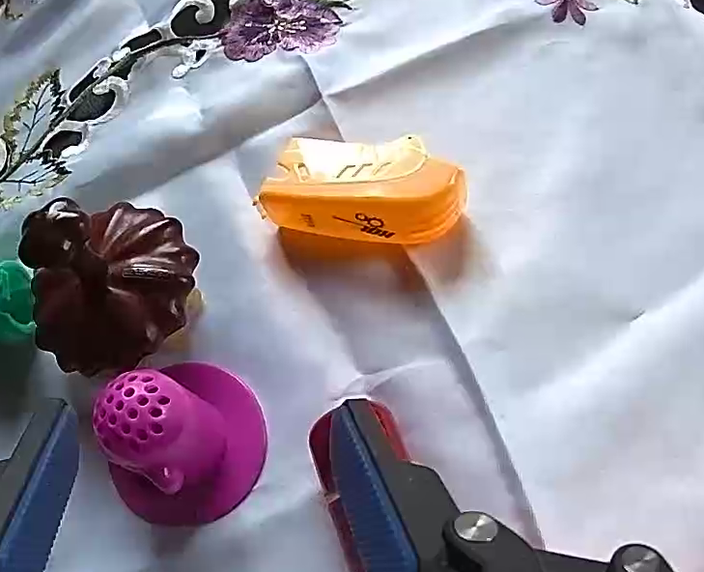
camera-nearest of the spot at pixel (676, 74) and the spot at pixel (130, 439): The spot at pixel (130, 439)
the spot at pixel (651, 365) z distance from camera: 175 mm
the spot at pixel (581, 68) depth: 230 mm
